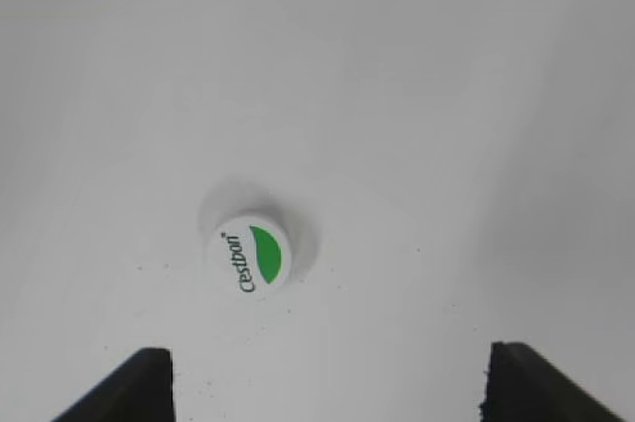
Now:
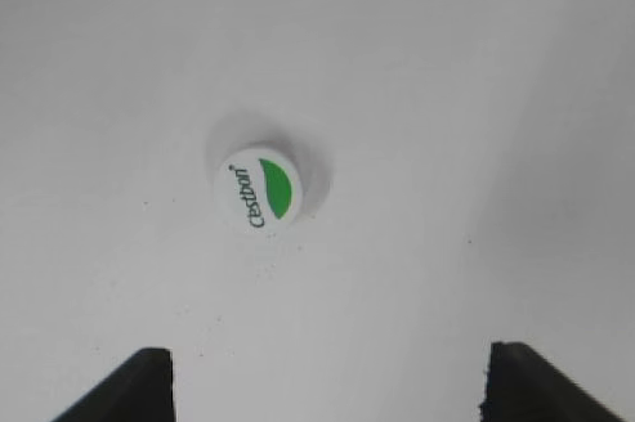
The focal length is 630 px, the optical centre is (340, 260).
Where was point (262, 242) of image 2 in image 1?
[252, 305]
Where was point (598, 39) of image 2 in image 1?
[569, 109]
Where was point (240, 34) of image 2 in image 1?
[231, 108]
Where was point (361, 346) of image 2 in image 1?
[351, 406]
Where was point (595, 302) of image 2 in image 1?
[579, 358]
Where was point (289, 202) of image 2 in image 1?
[279, 266]
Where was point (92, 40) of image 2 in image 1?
[89, 116]
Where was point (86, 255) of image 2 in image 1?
[80, 321]
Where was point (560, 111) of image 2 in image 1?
[537, 176]
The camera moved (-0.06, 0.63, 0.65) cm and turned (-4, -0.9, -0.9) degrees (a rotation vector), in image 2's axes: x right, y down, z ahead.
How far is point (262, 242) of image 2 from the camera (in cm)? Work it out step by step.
Same point in image 1: (252, 305)
Lens distortion: small
With the camera's turn undone = (252, 305) rotated by (4, 0.9, 0.9) degrees = (262, 260)
Disparity in y = 260 − 242 = 18 px
Pixels from centre = 260 − 260 = 0 px
Depth = (focal length × move down − pixels from centre × move ahead) / disparity = (630 × 0.63 − 0 × 0.65) / 18 = (396.9 − 0) / 18 = 396.9 / 18 = 22.0 cm
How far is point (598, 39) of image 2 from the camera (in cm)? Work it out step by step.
Same point in image 1: (569, 109)
Lens distortion: small
With the camera's turn undone = (569, 109) rotated by (4, 0.9, 0.9) degrees = (588, 64)
Disparity in y = 64 − 39 = 25 px
Pixels from centre = 64 − 260 = -196 px
Depth = (focal length × move down − pixels from centre × move ahead) / disparity = (630 × 0.63 − (-196) × 0.65) / 25 = (396.9 − (-127.4)) / 25 = 524.3 / 25 = 21.0 cm
